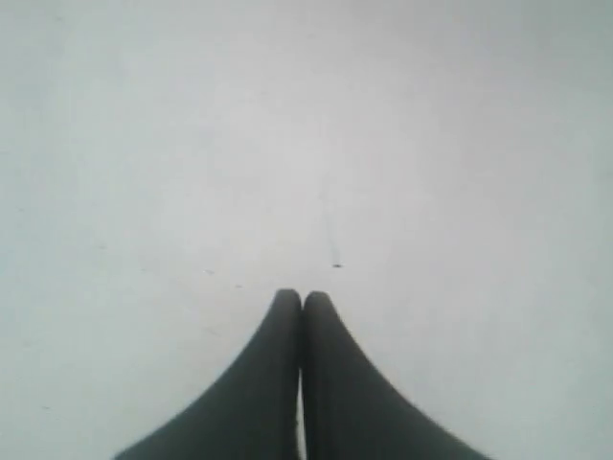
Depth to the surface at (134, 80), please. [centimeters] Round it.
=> 19 cm
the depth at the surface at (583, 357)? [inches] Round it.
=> 10 in
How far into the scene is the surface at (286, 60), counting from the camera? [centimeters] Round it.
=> 20 cm
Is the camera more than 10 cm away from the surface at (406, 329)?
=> yep
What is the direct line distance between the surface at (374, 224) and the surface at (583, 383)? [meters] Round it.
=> 0.15 m
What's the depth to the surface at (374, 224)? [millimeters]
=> 225 mm
